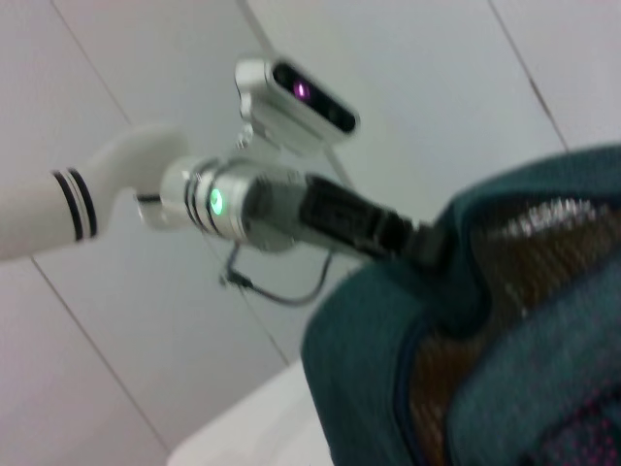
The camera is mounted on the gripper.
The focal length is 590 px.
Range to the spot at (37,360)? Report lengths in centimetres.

146.7cm

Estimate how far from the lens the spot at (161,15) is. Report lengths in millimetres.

1416mm

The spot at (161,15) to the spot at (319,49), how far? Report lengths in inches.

18.5in

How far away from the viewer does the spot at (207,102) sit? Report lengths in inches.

57.9in

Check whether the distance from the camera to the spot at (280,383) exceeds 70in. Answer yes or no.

No

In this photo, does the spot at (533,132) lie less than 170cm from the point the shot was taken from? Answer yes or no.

Yes

